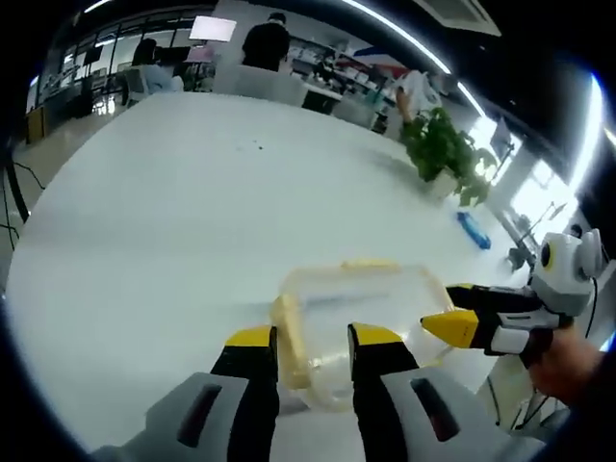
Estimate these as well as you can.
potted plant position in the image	445,149
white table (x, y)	193,212
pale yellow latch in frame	Yes
